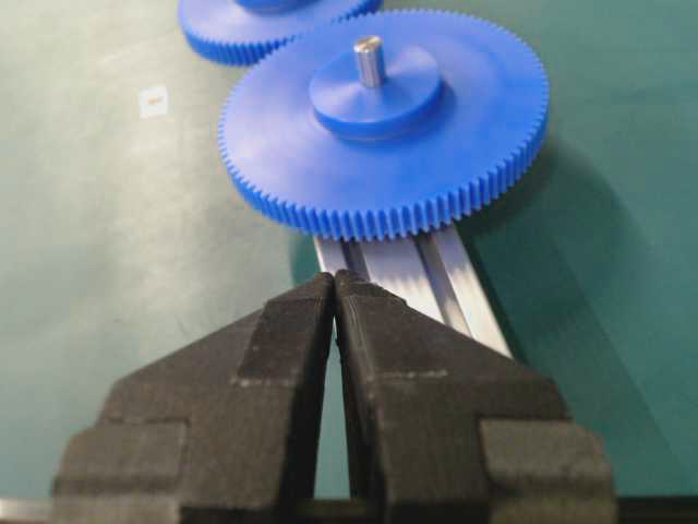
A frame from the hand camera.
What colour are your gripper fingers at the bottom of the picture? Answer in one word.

Black

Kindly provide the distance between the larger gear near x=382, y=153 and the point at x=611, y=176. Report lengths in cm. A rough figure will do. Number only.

12

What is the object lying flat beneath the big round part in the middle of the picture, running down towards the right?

It is a silvery metal rail or bar with grooves along its length.

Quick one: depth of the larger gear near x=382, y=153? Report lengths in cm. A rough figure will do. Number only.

30

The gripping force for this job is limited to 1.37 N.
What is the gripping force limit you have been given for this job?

1.37 N

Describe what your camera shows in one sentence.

Your dark gripper fingers point towards a large blue toothed gear on a metal pin above a grooved metal rail, with part of another blue gear behind it on a green surface.

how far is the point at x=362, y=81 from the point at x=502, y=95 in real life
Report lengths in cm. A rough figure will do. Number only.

6

